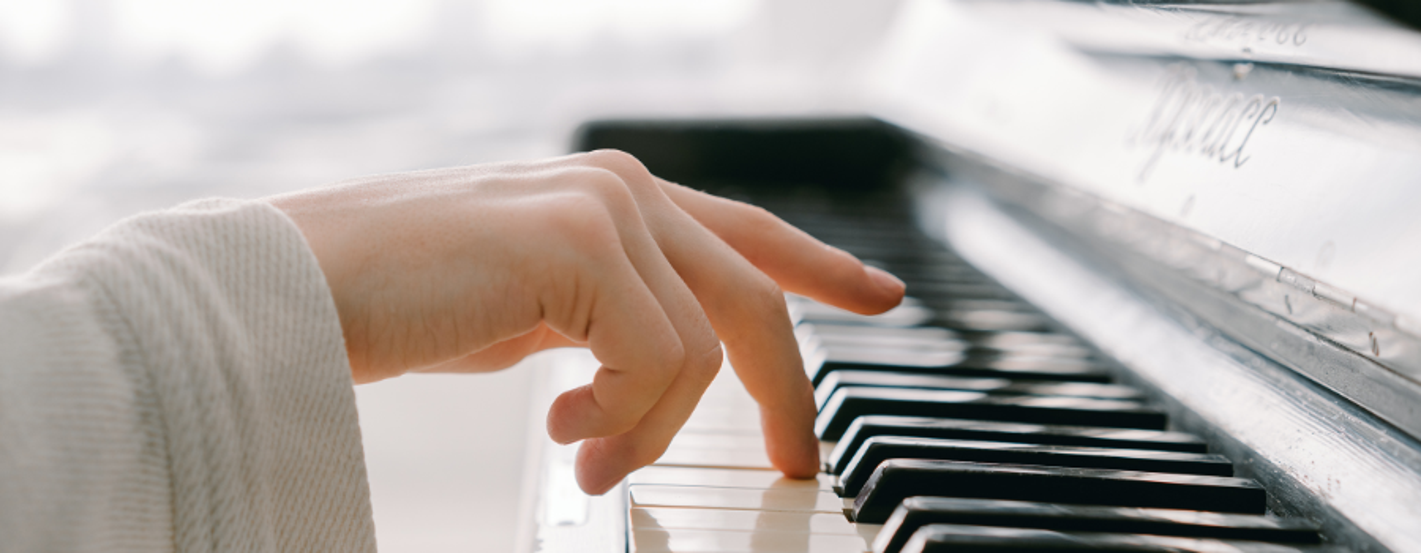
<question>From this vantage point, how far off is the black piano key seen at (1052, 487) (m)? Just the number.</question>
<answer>0.324</answer>
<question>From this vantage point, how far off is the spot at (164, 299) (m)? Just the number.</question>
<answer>0.292</answer>
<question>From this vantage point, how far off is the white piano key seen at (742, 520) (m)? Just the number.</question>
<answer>0.327</answer>
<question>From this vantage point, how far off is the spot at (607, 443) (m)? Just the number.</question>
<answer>0.329</answer>
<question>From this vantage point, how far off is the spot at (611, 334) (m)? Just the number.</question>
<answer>0.320</answer>
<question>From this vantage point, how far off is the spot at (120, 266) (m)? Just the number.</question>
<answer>0.292</answer>
